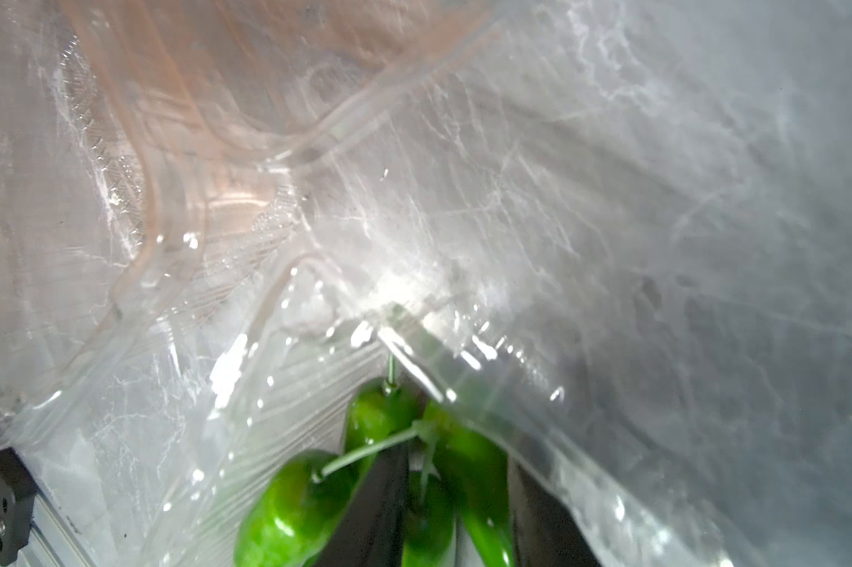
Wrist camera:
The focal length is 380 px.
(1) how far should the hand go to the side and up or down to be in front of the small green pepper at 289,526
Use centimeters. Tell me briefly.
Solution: Slide 4.6 cm left and 2.5 cm down.
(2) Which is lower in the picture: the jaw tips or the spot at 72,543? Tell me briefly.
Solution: In the picture, the spot at 72,543 appears lower than the jaw tips.
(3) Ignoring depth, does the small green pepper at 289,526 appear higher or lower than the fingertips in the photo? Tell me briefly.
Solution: The small green pepper at 289,526 is lower in the photo.
